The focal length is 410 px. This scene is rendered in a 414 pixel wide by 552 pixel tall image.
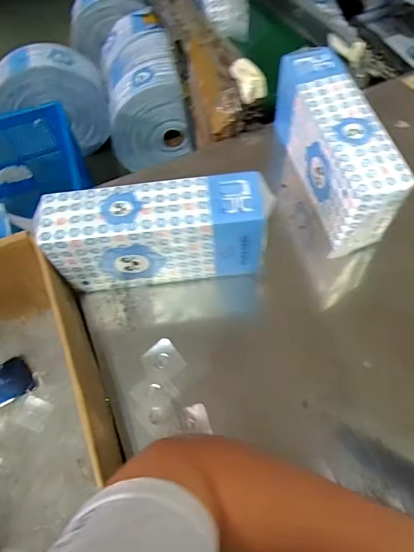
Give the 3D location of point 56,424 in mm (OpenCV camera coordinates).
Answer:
(-293, 289, 790)

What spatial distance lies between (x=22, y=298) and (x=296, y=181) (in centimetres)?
61.5

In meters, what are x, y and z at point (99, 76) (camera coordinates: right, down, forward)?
(-0.494, -0.913, 1.862)

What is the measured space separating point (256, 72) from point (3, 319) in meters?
0.723

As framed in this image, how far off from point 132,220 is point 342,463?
0.440m

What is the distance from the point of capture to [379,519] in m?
0.304

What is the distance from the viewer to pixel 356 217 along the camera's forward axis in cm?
61.8

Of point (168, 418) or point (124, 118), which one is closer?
point (168, 418)

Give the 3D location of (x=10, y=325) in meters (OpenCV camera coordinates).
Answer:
(-0.409, 0.103, 0.846)

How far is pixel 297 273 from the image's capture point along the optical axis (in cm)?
79.8

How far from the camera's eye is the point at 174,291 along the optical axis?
75.3 cm

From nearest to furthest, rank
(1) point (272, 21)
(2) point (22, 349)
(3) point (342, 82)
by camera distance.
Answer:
1. (3) point (342, 82)
2. (2) point (22, 349)
3. (1) point (272, 21)

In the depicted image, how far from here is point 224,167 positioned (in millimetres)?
965

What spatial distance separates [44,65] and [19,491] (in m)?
1.631

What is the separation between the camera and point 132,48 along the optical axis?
1583 millimetres

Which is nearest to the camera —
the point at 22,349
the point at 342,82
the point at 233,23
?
the point at 342,82

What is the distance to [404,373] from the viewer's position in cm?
60.5

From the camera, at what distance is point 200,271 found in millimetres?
683

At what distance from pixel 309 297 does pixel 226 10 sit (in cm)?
74.3

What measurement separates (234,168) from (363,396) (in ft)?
1.957

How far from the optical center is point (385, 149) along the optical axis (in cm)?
60.5

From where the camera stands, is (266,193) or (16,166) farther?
(16,166)

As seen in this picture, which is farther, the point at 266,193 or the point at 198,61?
the point at 198,61
